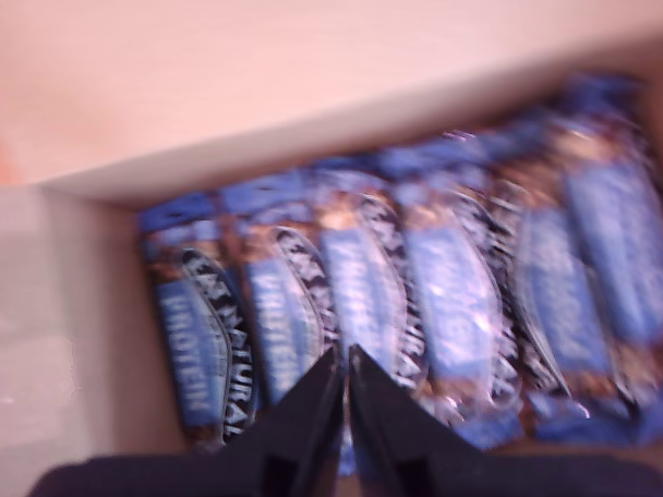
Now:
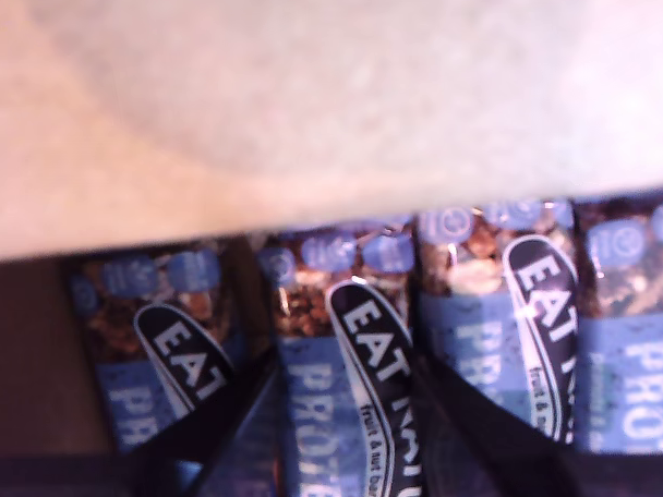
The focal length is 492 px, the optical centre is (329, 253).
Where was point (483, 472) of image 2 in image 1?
on the gripper
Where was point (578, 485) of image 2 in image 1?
on the gripper
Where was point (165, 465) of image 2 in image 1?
on the gripper
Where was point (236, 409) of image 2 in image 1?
on the gripper
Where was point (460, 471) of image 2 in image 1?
on the gripper
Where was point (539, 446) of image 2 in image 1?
on the gripper
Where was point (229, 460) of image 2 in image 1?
on the gripper
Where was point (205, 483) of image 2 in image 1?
on the gripper
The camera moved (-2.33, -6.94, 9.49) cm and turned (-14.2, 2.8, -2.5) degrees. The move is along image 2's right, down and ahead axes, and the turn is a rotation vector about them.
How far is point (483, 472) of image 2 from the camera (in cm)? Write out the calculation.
In image 1: it moves with the camera, so can't triangulate
Estimated depth ≈ 7.7 cm
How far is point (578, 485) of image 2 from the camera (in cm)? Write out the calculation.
In image 1: it moves with the camera, so can't triangulate
Estimated depth ≈ 5.3 cm
